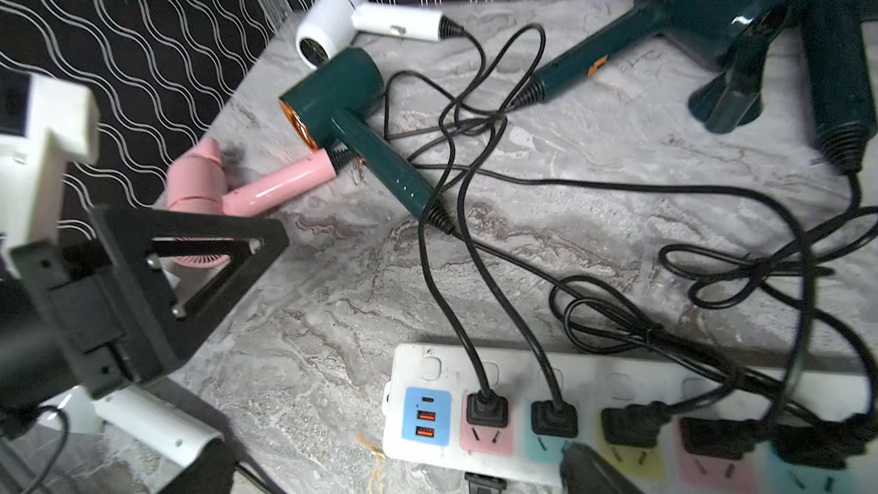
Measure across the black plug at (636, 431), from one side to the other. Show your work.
Actual span ~ 2.5 cm
Edge pixels: (633, 404), (639, 447)
Span in the image = sqrt((639 - 633)**2 + (447 - 404)**2) = 43 px
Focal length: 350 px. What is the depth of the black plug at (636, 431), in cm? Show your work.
Distance from the camera = focal length * actual span / span in the image = 350 * 2.5 / 43 = 20.3 cm
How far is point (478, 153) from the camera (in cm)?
37.8
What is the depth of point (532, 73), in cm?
36.7
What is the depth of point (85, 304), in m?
0.15
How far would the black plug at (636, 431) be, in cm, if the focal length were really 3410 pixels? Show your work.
Distance from the camera = focal length * actual span / span in the image = 3410 * 2.5 / 43 = 198.3 cm
